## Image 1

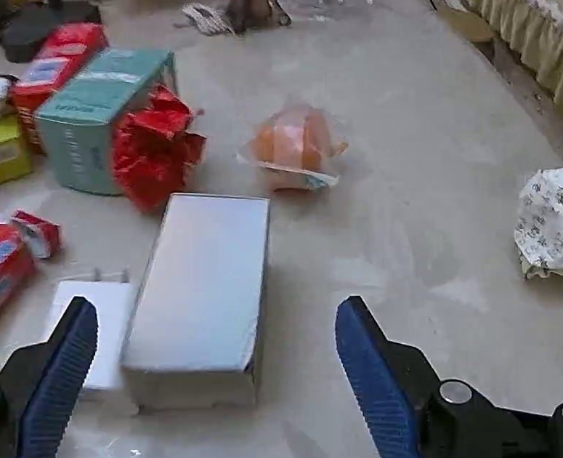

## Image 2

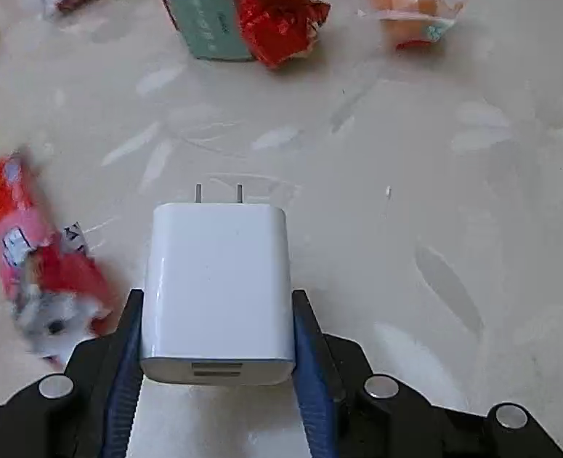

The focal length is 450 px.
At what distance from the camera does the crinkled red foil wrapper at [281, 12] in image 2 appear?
Around 8in.

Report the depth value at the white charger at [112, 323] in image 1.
Around 6in.

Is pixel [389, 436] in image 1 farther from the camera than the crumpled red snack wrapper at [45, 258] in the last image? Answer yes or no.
No.

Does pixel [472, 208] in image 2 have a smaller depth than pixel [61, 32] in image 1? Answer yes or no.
Yes.

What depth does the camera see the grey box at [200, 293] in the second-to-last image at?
Around 6in.

